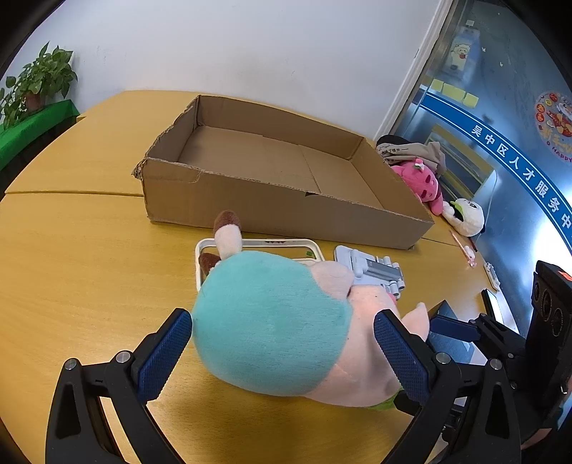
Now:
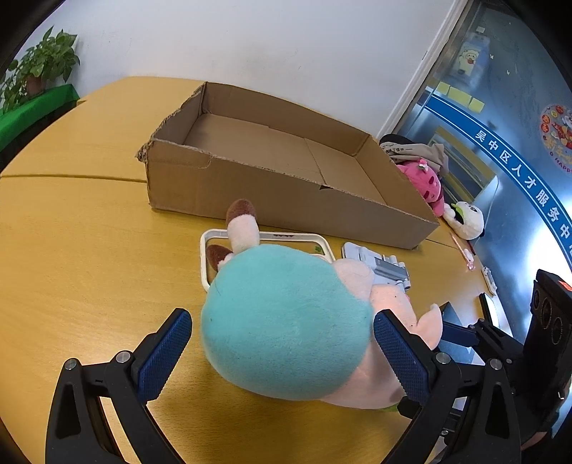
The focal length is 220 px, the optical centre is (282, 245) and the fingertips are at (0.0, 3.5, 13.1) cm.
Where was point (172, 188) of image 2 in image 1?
[167, 202]
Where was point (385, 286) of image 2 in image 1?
[368, 286]
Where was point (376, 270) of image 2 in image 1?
[368, 271]
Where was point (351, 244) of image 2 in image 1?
[343, 247]
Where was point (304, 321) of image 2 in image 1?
[278, 319]
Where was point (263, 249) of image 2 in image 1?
[244, 255]
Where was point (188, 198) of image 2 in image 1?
[182, 211]
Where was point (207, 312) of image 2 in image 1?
[194, 313]
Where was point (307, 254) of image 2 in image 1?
[286, 259]
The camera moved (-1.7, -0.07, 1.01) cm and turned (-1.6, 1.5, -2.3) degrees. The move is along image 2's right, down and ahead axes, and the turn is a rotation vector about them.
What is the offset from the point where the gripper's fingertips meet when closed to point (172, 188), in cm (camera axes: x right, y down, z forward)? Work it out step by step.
In image 1: (167, 202)
Lens distortion: too large to triangulate
Depth by eye ≈ 18.6 cm
Right of the camera ≈ -10.5 cm
Down from the camera ≈ -5.5 cm
From the fingertips = (right, down, depth) - fingertips = (-10.5, -5.5, 18.6) - (0.0, 3.5, 13.1) = (-10.5, -9.0, 5.5) cm
Between the fingers? no
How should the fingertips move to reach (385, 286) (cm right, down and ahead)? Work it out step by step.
In image 1: (368, 286)
Lens distortion: too large to triangulate
Depth by eye ≈ 14.4 cm
Right of the camera ≈ 7.4 cm
Down from the camera ≈ 2.9 cm
From the fingertips = (right, down, depth) - fingertips = (7.4, 2.9, 14.4) - (0.0, 3.5, 13.1) = (7.4, -0.6, 1.3) cm
Between the fingers? no
